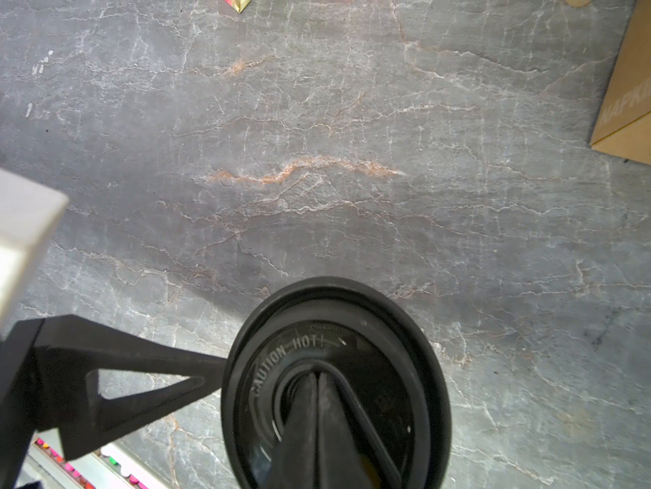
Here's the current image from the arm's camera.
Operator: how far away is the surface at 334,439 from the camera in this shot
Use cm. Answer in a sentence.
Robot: In this image, the depth of the surface at 334,439 is roughly 6.8 centimetres.
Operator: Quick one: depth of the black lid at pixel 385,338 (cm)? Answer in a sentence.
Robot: The black lid at pixel 385,338 appears at a camera distance of 9.4 centimetres.
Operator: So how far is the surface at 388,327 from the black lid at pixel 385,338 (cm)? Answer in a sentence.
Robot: Measured point to point, the surface at 388,327 and the black lid at pixel 385,338 are 0.7 centimetres apart.
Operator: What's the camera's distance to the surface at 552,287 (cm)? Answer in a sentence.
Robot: Seen from the camera, the surface at 552,287 lies at a depth of 19.3 centimetres.
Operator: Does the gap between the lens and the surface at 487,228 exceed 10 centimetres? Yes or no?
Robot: yes
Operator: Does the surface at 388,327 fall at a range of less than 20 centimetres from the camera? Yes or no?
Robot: yes
